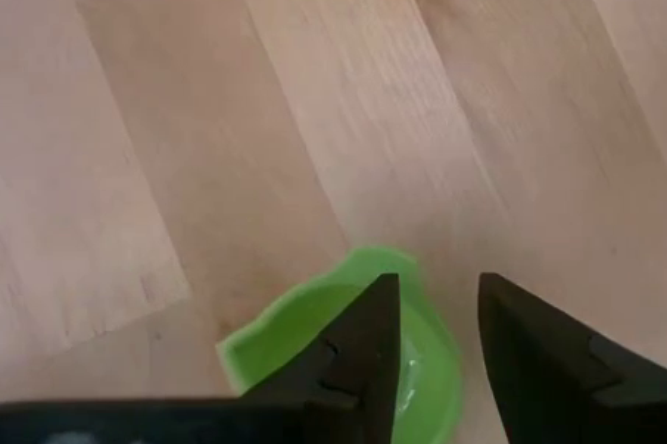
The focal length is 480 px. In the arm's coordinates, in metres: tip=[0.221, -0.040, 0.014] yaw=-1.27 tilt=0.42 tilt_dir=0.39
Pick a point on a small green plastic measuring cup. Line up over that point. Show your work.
Small green plastic measuring cup: pixel (433, 381)
Going straight down, the gripper lands at: (443, 288)
Offset right in the picture ≈ -0.002 m
Offset up in the picture ≈ -0.027 m
Picture right, in the arm's axes = (cos(yaw), sin(yaw)) = (cos(-1.27), sin(-1.27)) = (0.296, -0.955)
Picture up, in the arm's axes = (-sin(yaw), cos(yaw)) = (0.955, 0.296)
Move = offset right × picture right + offset up × picture up = -0.002 × (0.296, -0.955) + (-0.027) × (0.955, 0.296) = (-0.026, -0.006) m
Goal = tip + move = (0.221, -0.040) + (-0.026, -0.006) = (0.195, -0.046) m
Distance to move = √((-0.026)² + (-0.006)²) = 0.027 m
Lined up already (within 0.02 m)? 0.027 ≥ 0.02, so no
